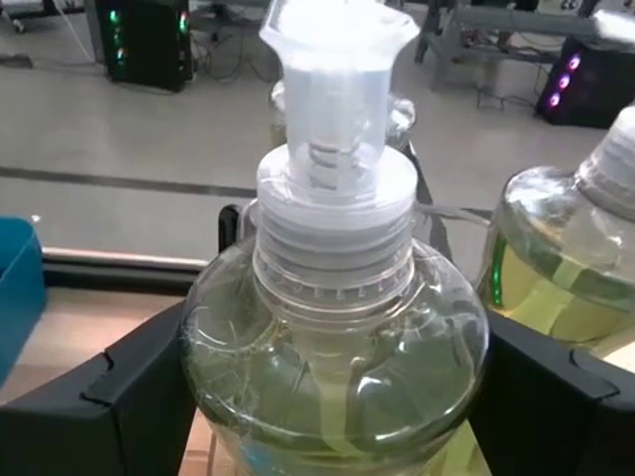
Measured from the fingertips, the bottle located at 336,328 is 33 mm away.
